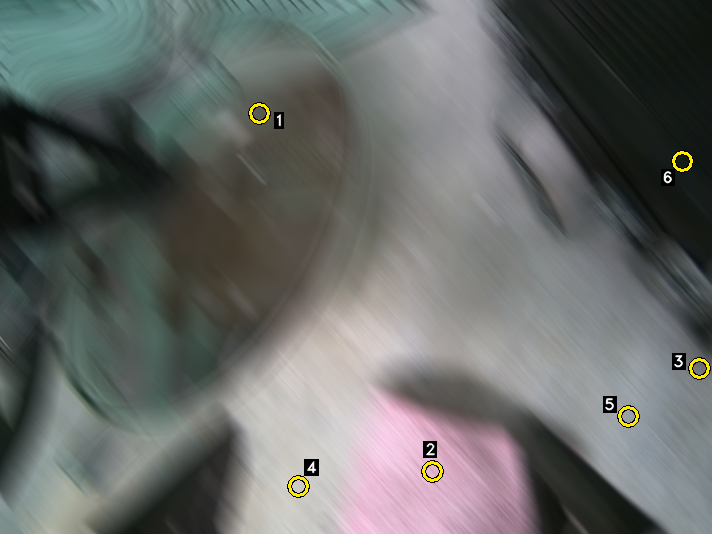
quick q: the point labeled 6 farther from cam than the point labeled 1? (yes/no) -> no
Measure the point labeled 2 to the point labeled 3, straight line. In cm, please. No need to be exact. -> 16
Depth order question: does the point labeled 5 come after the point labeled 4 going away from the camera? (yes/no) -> no
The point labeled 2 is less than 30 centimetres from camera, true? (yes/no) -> yes
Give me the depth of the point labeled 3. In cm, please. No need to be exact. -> 15
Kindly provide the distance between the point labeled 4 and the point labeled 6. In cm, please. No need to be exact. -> 30
